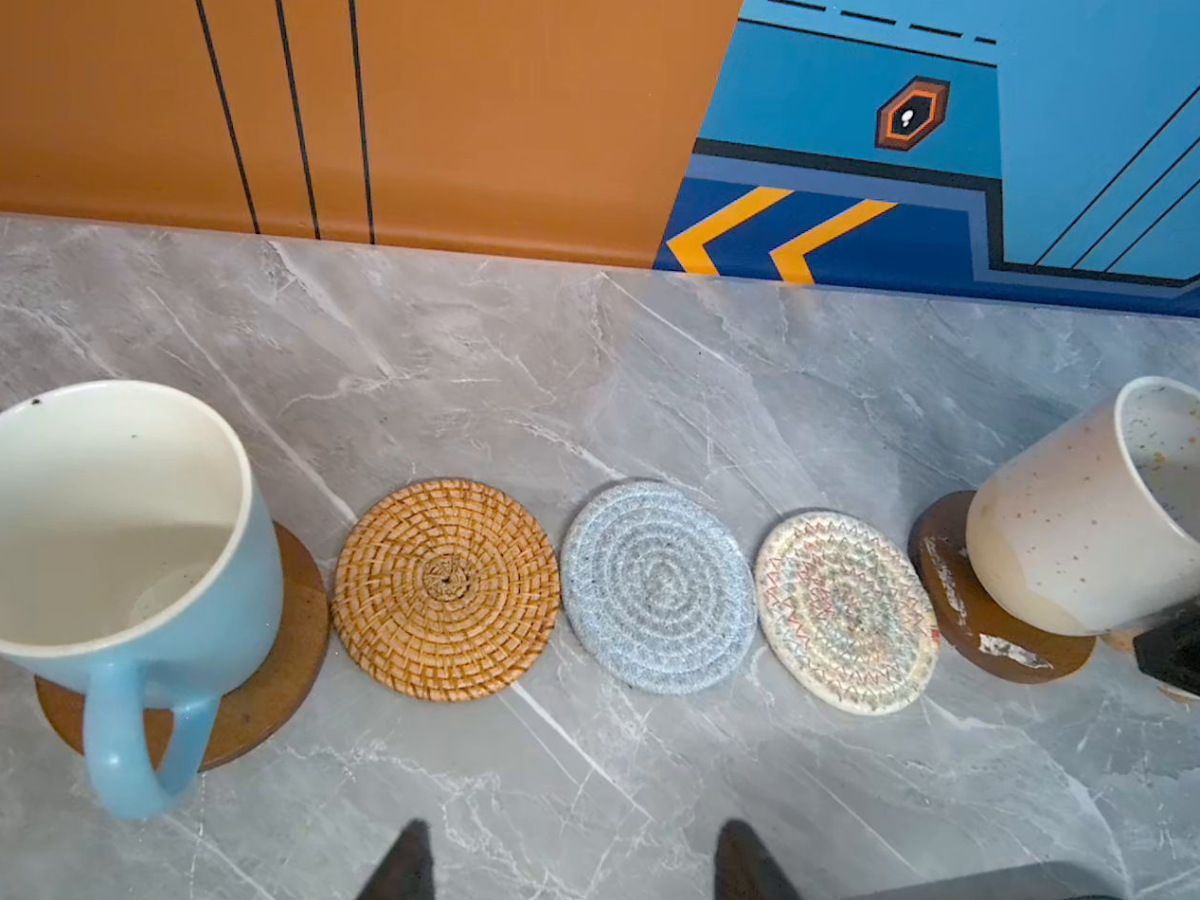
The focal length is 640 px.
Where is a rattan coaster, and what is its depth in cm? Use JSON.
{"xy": [445, 571], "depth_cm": 30.9}
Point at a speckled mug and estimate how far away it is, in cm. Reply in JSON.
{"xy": [1146, 504], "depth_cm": 25.8}
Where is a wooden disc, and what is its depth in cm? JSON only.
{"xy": [1027, 655], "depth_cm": 34.4}
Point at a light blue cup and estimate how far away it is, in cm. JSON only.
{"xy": [92, 524], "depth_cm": 23.0}
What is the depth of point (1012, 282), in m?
0.54
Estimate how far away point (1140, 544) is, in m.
0.26
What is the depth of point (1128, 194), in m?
0.48
